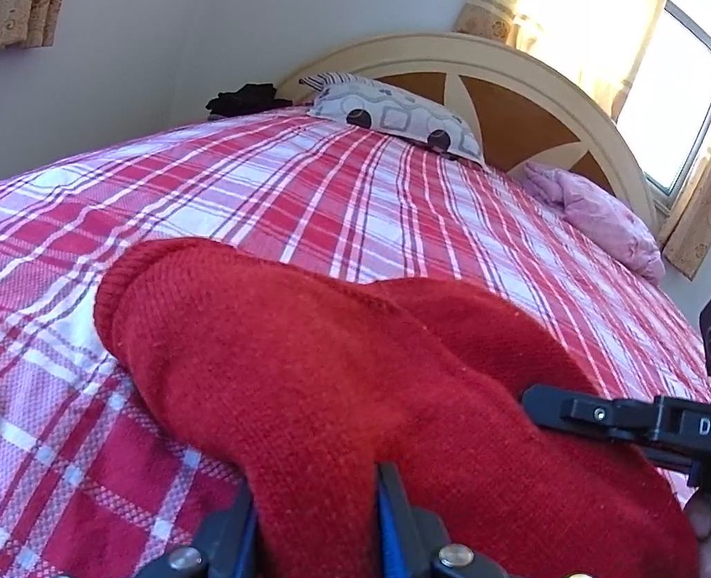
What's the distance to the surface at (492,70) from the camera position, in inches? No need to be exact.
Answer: 59in.
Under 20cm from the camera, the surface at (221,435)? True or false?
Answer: True.
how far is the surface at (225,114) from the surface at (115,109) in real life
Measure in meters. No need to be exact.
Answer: 0.43m.
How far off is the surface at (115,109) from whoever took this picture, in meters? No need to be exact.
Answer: 1.31m.
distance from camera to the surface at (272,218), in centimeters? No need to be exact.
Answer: 39cm.
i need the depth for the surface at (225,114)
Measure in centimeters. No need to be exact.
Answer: 145cm.
